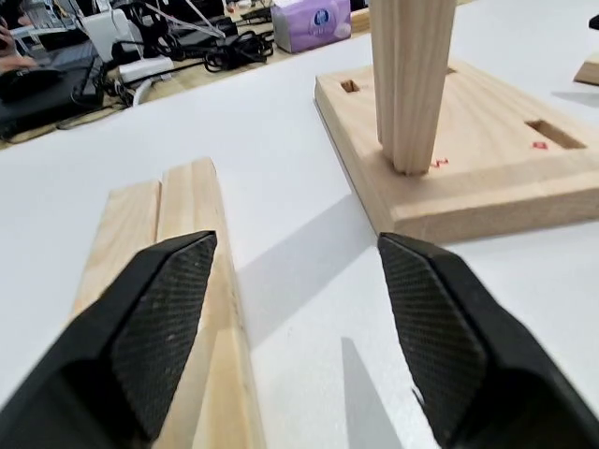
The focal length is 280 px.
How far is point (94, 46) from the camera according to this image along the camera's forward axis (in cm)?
53.7

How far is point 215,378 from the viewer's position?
0.103m

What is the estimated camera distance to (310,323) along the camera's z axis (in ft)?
0.432

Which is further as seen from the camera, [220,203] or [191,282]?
[220,203]

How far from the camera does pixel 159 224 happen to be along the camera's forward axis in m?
0.175

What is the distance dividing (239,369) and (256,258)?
7.0 cm

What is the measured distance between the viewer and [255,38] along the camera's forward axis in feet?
1.704

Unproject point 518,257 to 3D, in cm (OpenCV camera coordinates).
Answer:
(10.9, 1.3, 14.1)

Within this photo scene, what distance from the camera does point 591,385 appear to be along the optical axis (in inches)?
3.95

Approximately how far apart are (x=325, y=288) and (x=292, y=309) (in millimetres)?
20

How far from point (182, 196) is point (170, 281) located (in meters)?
0.134

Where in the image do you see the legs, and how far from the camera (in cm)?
(410,89), 12.9 cm

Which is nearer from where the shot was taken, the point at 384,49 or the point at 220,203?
the point at 384,49

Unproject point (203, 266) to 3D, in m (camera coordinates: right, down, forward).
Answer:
(-0.031, 0.011, 0.092)

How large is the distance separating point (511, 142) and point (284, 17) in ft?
1.503

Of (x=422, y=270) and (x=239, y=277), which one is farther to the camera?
(x=239, y=277)

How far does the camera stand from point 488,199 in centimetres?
14.3

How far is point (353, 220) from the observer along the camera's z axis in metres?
0.176
